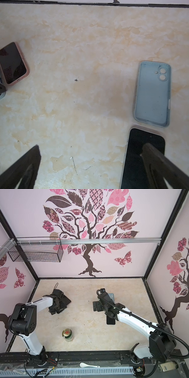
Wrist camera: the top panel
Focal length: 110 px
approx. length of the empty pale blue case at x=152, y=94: 15.3 centimetres
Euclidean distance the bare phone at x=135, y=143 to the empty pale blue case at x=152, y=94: 11.6 centimetres
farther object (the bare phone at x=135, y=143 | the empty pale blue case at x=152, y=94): The empty pale blue case
